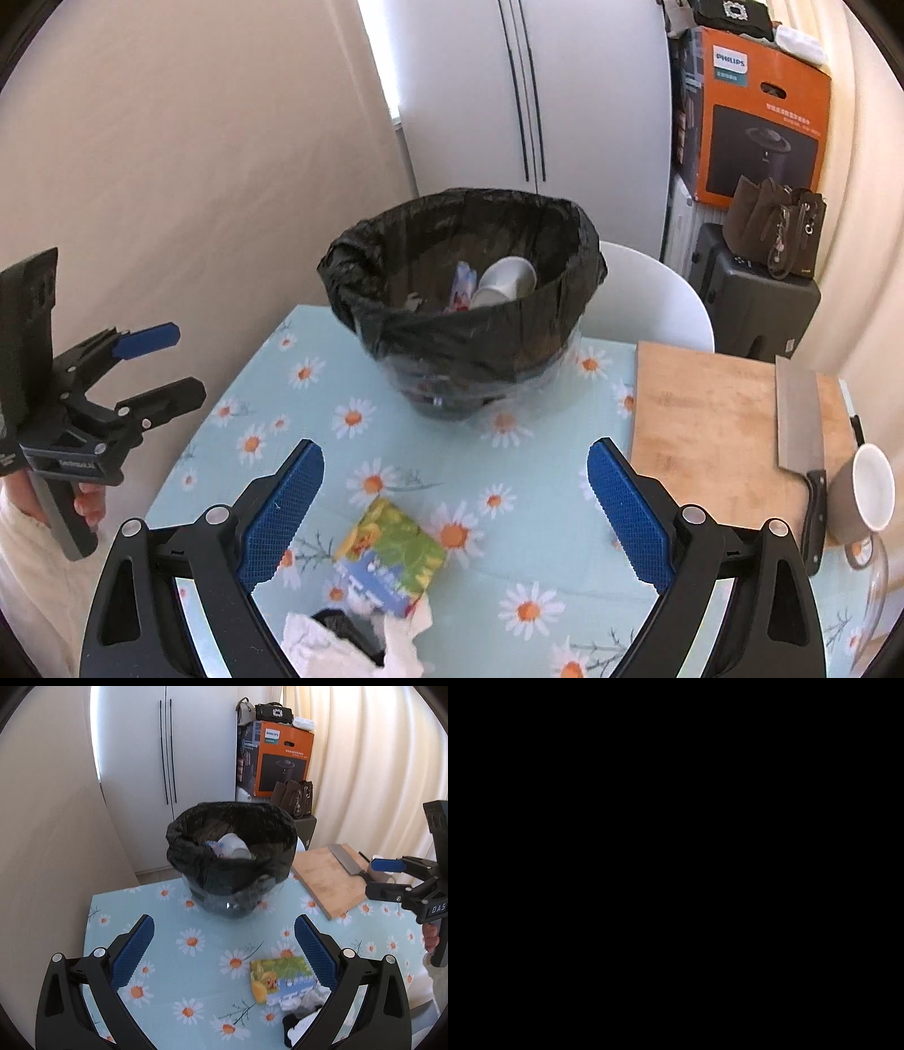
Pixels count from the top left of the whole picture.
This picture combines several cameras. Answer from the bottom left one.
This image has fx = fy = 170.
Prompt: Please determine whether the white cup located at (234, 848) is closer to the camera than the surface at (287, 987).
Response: no

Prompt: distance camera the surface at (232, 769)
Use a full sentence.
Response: The z-distance from the camera to the surface at (232, 769) is 1.155 metres.

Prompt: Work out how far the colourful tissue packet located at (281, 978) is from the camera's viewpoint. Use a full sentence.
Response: From the lens, the colourful tissue packet located at (281, 978) is about 0.237 metres away.

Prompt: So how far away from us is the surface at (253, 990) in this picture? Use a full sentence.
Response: The surface at (253, 990) appears at a camera distance of 0.243 metres.

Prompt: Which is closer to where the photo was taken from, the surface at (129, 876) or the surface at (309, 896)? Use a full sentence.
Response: The nearer to the camera, of the surface at (129, 876) and the surface at (309, 896), is the surface at (309, 896).

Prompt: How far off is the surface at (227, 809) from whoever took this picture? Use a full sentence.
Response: By my estimate, the surface at (227, 809) is 0.416 metres from the camera.

